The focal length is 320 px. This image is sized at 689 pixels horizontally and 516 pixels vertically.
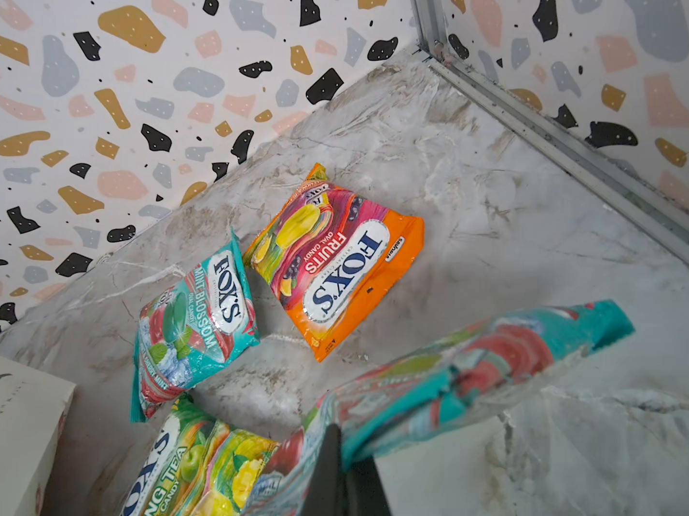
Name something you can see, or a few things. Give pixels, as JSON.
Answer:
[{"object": "held packet", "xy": [489, 369]}]

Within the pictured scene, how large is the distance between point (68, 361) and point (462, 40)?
66.4cm

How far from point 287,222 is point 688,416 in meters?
0.307

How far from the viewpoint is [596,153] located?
31.2cm

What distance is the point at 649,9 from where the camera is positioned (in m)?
0.220

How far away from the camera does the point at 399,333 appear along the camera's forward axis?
26.3cm

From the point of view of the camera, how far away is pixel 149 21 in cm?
37.4

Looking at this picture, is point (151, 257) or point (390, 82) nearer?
point (390, 82)

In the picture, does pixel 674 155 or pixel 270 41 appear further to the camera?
pixel 270 41

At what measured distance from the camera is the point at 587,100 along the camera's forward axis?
0.302 meters

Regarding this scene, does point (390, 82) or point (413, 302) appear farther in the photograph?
point (390, 82)

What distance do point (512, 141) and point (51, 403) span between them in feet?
1.707

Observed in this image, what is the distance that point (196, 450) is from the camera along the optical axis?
250mm

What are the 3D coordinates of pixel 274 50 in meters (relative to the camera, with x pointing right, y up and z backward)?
(-0.095, 0.262, -0.436)

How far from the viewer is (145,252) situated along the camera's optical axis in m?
0.479

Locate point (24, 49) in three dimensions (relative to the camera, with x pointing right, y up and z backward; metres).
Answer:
(-0.353, 0.216, -0.356)

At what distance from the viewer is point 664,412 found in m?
0.179

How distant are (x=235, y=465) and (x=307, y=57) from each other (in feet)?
1.514
